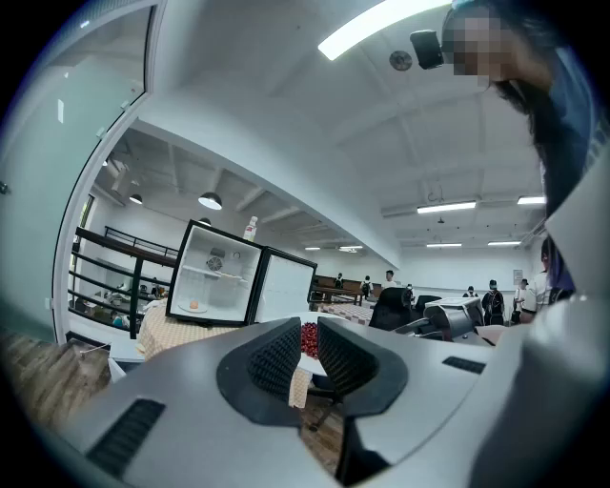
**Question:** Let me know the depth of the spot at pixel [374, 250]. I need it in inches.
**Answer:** 148.2 in

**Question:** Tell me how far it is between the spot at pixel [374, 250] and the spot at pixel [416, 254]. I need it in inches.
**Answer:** 127.9 in

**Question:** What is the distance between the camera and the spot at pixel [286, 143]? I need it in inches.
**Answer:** 77.0 in

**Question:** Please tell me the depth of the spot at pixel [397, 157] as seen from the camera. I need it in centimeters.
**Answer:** 245.0 cm

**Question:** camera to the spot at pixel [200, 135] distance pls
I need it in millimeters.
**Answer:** 1164 mm

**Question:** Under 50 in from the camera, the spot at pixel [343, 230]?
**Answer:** no

